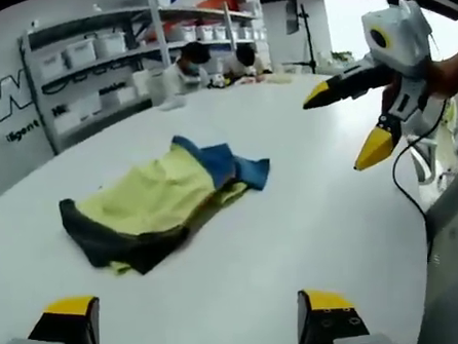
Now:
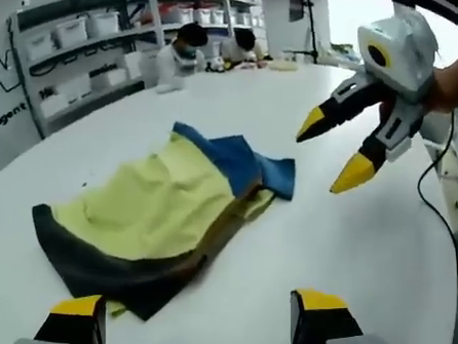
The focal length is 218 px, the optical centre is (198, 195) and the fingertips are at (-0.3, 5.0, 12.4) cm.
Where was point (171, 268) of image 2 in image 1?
[161, 235]
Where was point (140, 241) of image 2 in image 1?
[142, 222]
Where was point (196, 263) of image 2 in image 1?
[180, 231]
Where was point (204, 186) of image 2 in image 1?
[192, 182]
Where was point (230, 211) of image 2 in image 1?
[209, 198]
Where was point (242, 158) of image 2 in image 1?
[223, 160]
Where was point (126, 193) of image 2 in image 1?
[134, 189]
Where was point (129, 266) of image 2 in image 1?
[134, 239]
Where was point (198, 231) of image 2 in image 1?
[184, 213]
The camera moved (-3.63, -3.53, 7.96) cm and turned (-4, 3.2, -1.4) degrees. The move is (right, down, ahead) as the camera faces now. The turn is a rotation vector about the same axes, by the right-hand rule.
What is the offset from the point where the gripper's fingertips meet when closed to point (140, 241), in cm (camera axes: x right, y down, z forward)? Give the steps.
In image 1: (142, 222)
Lens distortion: small
With the camera's turn undone = (142, 222) rotated by (4, -3.2, 1.4) degrees = (129, 205)
Disparity in y = 205 − 241 = -36 px
Pixels from centre = 205 − 195 = 10 px
Depth = (focal length × move down − pixels from centre × move ahead) / disparity = (218 × (-3.53) − 10 × 7.96) / (-36) = (-769.54 − 79.6) / (-36) = -849.14 / (-36) = 23.6 cm
Right of the camera ≈ -6.6 cm
Down from the camera ≈ 5.2 cm
From the fingertips = (right, down, depth) − fingertips = (-6.6, 5.2, 23.6) − (-0.3, 5.0, 12.4) = (-6.3, 0.2, 11.2) cm
Between the fingers? no
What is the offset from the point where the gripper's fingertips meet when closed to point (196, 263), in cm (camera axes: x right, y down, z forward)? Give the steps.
In image 1: (180, 231)
Lens distortion: small
With the camera's turn undone = (180, 231) rotated by (4, -3.2, 1.4) degrees = (167, 215)
Disparity in y = 215 − 263 = -48 px
Pixels from centre = 215 − 195 = 20 px
Depth = (focal length × move down − pixels from centre × move ahead) / disparity = (218 × (-3.53) − 20 × 7.96) / (-48) = (-769.54 − 159.2) / (-48) = -928.74 / (-48) = 19.3 cm
Right of the camera = (x − centre x) × depth / focal length = (196 − 198) × 19.3 / 218 = -0.2 cm
Down from the camera = (y − centre y) × depth / focal length = (263 − 195) × 19.3 / 218 = 6.0 cm
From the fingertips = (right, down, depth) − fingertips = (-0.2, 6.0, 19.3) − (-0.3, 5.0, 12.4) = (0.1, 1.0, 6.9) cm
Between the fingers? no
